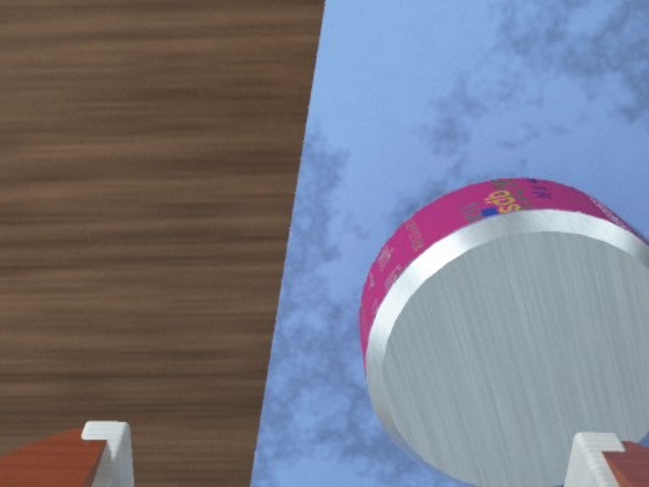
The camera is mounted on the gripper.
[request] Give the depth of point (542, 184) relative to the camera.
A: 12.1cm
B: 39.6cm
C: 21.9cm
[reply] C: 21.9cm
[request] Tell me the distance between the camera and the can seen at (518, 332).
A: 14.5cm
B: 20.7cm
[reply] B: 20.7cm
[request] depth from camera for point (575, 164)
A: 22.7cm
B: 8.6cm
C: 14.0cm
[reply] A: 22.7cm
[request] I'd like the distance from the camera to point (353, 250).
A: 67.0cm
B: 113.2cm
C: 23.5cm
D: 39.7cm
[reply] C: 23.5cm
[request] What's the range from the camera to point (29, 286)?
A: 23.8cm
B: 141.2cm
C: 78.0cm
D: 43.1cm
[reply] A: 23.8cm
[request] how far away is point (365, 158) from the camera in this shot
A: 33.4cm
B: 22.5cm
[reply] B: 22.5cm
